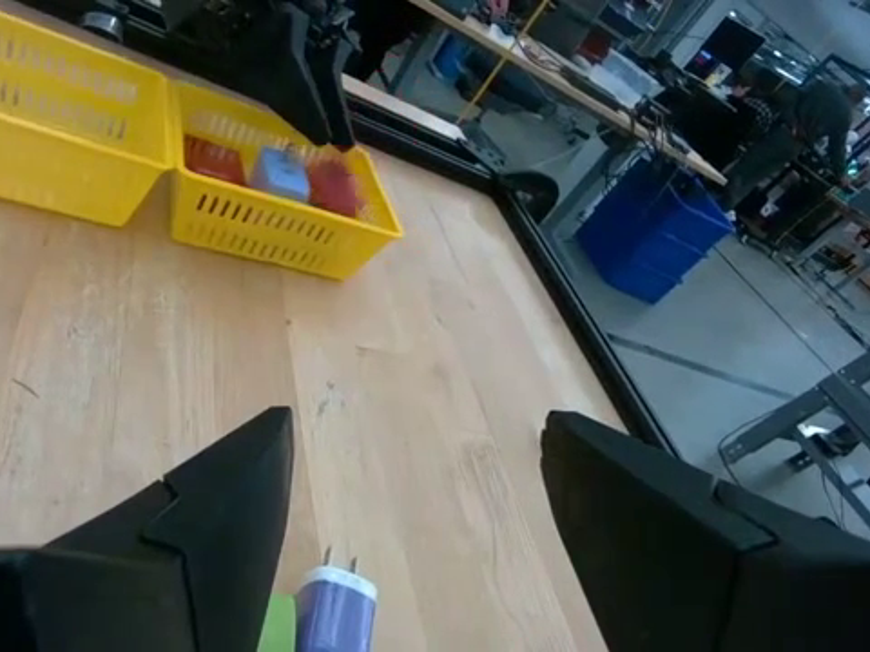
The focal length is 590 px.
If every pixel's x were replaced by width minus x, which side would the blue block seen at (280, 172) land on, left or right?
right
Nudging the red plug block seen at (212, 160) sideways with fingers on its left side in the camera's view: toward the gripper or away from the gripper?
toward the gripper
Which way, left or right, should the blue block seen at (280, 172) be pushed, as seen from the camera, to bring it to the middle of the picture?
right
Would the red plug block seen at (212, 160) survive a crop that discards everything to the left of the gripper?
no
